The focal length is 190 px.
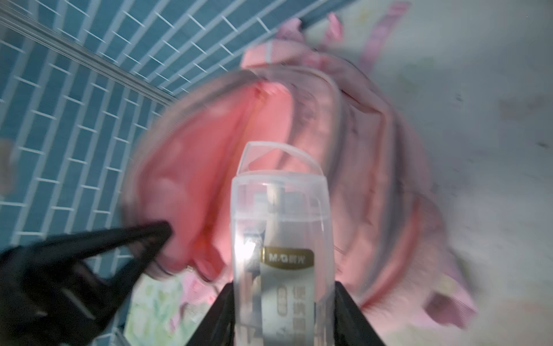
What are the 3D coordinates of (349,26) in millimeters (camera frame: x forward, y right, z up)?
(323, 113, 240)

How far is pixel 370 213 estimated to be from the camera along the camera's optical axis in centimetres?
16.2

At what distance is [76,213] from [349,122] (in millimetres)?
753

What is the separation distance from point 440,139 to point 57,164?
0.837m

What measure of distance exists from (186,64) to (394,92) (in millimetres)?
555

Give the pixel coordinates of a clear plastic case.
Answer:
(281,215)

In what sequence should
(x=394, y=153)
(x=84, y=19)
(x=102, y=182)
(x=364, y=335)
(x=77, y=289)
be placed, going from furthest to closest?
(x=102, y=182)
(x=84, y=19)
(x=394, y=153)
(x=77, y=289)
(x=364, y=335)

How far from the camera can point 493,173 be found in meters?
0.185

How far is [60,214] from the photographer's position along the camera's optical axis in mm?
525

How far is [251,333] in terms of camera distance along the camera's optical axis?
71 millimetres

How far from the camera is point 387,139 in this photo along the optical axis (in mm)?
171

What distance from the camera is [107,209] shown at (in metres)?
0.601

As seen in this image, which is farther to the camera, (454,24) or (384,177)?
(454,24)

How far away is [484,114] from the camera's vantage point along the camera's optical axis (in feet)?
0.651

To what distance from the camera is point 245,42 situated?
463 millimetres

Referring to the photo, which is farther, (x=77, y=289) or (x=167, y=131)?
(x=167, y=131)

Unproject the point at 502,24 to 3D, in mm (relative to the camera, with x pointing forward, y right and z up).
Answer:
(206, 233, 155)

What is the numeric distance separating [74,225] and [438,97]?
85.1 centimetres
